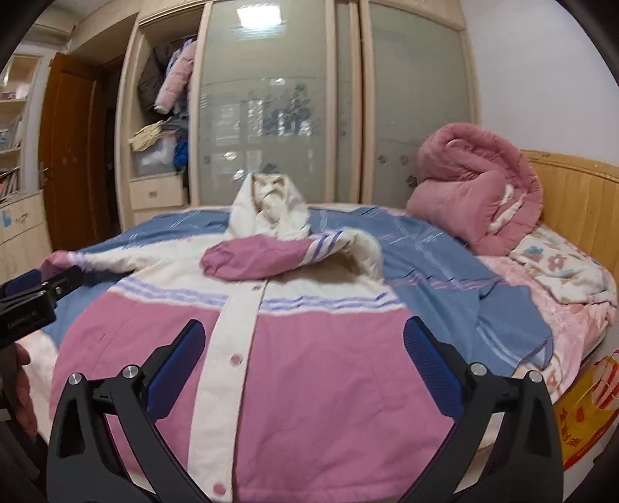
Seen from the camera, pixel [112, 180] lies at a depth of 200.8 cm.
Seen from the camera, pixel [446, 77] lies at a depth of 101.8 cm.
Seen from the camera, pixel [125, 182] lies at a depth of 120.5 cm.
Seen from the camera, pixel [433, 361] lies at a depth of 7.7 cm.
